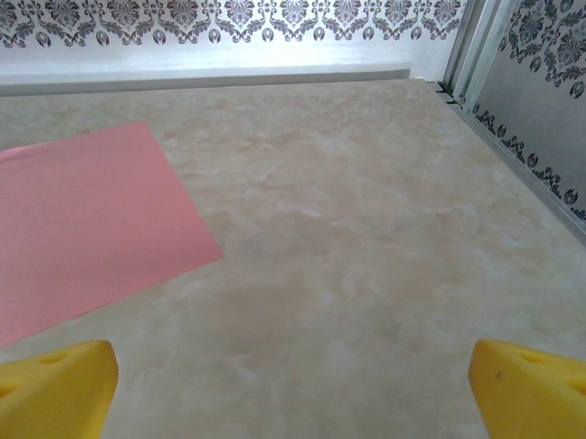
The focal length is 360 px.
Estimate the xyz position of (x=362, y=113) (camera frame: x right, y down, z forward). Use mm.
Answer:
(72, -115, 375)

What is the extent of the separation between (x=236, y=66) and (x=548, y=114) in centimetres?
33.6

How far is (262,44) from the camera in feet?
1.346

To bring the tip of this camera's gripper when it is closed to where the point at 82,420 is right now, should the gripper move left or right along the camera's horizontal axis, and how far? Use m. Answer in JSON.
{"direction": "left", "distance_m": 0.048}

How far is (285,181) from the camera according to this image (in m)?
0.290

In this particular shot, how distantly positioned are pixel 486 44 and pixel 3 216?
0.507 meters

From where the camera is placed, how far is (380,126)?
1.175 feet

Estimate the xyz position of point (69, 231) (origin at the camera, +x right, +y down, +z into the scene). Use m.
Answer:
(-0.152, 0.006, 0.242)

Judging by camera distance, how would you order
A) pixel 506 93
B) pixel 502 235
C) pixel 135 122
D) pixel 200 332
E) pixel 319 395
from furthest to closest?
pixel 506 93 → pixel 135 122 → pixel 502 235 → pixel 200 332 → pixel 319 395

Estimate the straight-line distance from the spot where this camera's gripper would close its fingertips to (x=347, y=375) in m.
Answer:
0.100

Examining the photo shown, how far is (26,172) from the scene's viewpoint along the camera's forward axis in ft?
0.940

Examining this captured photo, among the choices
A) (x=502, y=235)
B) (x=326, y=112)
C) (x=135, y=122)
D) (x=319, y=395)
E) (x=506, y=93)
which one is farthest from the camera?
(x=506, y=93)

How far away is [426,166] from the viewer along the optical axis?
0.312 m

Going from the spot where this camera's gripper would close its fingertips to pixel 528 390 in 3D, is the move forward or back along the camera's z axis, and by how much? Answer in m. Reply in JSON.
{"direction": "back", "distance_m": 0.021}

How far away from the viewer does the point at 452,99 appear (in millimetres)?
451

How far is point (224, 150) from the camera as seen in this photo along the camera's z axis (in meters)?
0.319

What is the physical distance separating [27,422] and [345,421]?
0.136 meters

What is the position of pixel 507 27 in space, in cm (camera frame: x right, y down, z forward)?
(24.1, -22.0, 40.0)

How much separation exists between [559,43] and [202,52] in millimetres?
363

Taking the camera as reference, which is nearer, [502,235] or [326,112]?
[502,235]

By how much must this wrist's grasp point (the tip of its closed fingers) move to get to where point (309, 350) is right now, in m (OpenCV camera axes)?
(0.008, 0.032, 0.096)

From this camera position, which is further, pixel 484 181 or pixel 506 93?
pixel 506 93

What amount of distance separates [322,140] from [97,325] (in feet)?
0.774

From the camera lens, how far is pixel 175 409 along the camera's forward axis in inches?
6.54

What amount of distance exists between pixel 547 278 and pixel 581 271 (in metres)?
0.028

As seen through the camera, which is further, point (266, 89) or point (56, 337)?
point (266, 89)

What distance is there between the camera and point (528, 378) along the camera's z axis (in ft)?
0.238
